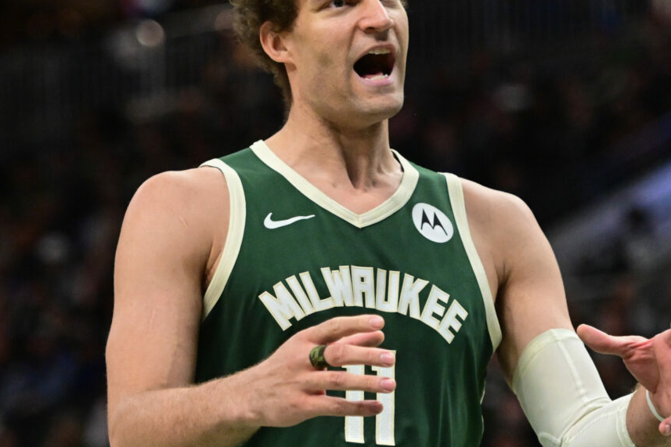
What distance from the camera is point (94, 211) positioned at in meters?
16.5

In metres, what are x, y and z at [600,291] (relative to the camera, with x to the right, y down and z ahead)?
(2.35, 0.60, 12.77)

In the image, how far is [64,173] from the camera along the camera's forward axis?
18040mm

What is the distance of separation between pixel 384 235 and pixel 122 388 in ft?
2.67

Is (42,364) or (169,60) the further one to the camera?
(169,60)

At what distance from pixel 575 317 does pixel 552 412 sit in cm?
832

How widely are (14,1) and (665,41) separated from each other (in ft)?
41.6

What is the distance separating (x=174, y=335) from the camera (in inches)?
137

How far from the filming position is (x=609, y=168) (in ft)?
46.8

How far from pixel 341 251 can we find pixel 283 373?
0.78 meters

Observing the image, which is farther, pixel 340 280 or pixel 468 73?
pixel 468 73

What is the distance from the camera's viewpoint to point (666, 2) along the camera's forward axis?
49.7ft

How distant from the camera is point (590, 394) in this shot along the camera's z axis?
3820 millimetres

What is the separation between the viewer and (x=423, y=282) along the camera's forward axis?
3.71m

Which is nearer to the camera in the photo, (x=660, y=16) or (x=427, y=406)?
(x=427, y=406)

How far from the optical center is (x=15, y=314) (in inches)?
601

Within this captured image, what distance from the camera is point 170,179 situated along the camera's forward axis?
368 cm

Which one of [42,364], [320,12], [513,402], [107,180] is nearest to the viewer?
[320,12]

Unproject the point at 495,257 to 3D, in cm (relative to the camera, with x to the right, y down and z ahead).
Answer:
(44, 9, 395)

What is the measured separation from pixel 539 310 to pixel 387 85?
0.74 m

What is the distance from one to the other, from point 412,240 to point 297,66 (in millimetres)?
585

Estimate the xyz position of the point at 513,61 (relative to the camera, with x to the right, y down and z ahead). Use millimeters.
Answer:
(1989, -1814, 16146)

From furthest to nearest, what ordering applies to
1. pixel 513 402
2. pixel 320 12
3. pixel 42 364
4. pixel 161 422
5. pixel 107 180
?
pixel 107 180 > pixel 42 364 > pixel 513 402 > pixel 320 12 > pixel 161 422
